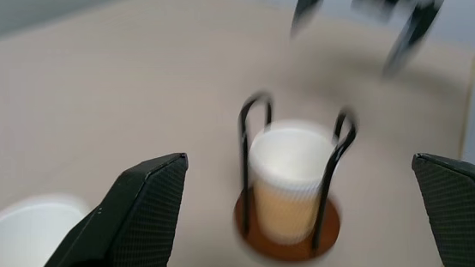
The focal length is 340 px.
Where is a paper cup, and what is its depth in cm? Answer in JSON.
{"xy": [278, 182], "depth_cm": 25.7}
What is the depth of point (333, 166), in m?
0.254
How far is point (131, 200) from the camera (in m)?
0.068
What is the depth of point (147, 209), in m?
0.071
